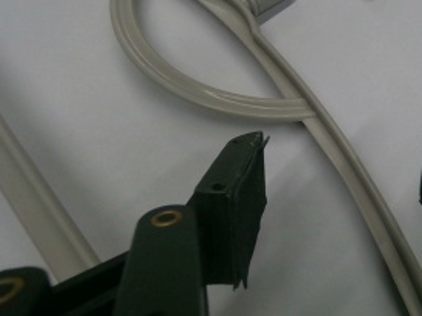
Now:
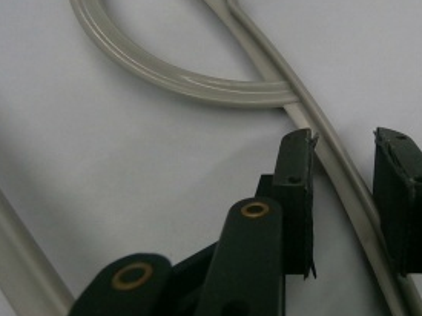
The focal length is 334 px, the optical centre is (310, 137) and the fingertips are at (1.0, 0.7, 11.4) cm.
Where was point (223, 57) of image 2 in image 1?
[244, 77]
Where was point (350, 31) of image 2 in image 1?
[358, 56]
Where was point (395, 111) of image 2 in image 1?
[400, 126]
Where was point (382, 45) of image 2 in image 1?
[386, 68]
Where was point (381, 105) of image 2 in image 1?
[387, 121]
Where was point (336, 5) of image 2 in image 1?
[346, 34]
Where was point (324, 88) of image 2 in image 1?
[336, 105]
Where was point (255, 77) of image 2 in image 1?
[275, 94]
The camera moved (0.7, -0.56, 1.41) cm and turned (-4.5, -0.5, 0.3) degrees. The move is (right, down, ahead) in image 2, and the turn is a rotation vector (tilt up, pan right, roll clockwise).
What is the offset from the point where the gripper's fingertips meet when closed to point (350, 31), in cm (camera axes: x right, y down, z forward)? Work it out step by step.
In image 1: (358, 56)
Lens distortion: small
With the camera's turn undone = (358, 56) rotated by (4.5, 0.5, -0.3) degrees = (362, 27)
Parallax in x = 362 − 350 = 12 px
Pixels from centre = 362 − 310 = 52 px
Depth = (focal length × move right − pixels from centre × move ahead) ÷ parallax = (334 × 0.7 − 52 × 1.41) ÷ 12 = (233.8 − 73.32) ÷ 12 = 160.48 ÷ 12 = 13.4 cm
Right of the camera = (x − centre x) × depth ÷ focal length = (350 − 310) × 13.4 ÷ 334 = 1.6 cm
Down from the camera = (y − centre y) × depth ÷ focal length = (31 − 137) × 13.4 ÷ 334 = -4.3 cm
From the fingertips = (right, down, depth) − fingertips = (1.6, -4.3, 13.4) − (1.0, 0.7, 11.4) = (0.6, -5.0, 2.0) cm
Between the fingers? no
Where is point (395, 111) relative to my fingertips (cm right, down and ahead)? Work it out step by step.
In image 1: (400, 126)
Lens distortion: small
With the camera's turn undone = (400, 126) rotated by (4.5, 0.5, -0.3) degrees = (404, 99)
Parallax in y = 99 − 111 = -12 px
Pixels from centre = 99 − 137 = -38 px
Depth = (focal length × move down − pixels from centre × move ahead) ÷ parallax = (334 × (-0.56) − (-38) × 1.41) ÷ (-12) = (-187.04 − (-53.58)) ÷ (-12) = -133.46 ÷ (-12) = 11.1 cm
Right of the camera = (x − centre x) × depth ÷ focal length = (395 − 310) × 11.1 ÷ 334 = 2.8 cm
Down from the camera = (y − centre y) × depth ÷ focal length = (111 − 137) × 11.1 ÷ 334 = -0.9 cm
From the fingertips = (right, down, depth) − fingertips = (2.8, -0.9, 11.1) − (1.0, 0.7, 11.4) = (1.8, -1.6, -0.3) cm
Between the fingers? maybe
